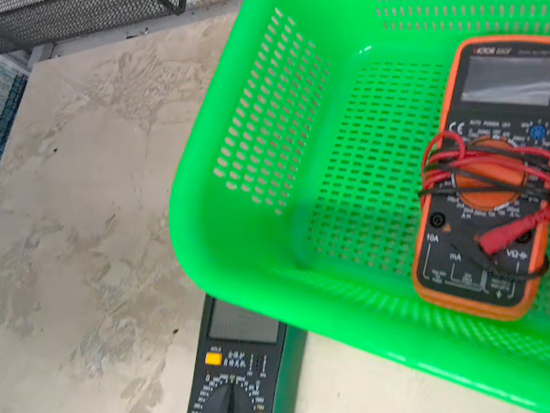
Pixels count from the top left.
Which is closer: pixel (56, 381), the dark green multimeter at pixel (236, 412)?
The dark green multimeter at pixel (236, 412)
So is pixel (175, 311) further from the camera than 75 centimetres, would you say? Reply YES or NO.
NO
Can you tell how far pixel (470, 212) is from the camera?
22.3 centimetres
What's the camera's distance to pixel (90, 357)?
42.6 centimetres
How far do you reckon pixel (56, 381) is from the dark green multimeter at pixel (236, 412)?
23.1 centimetres
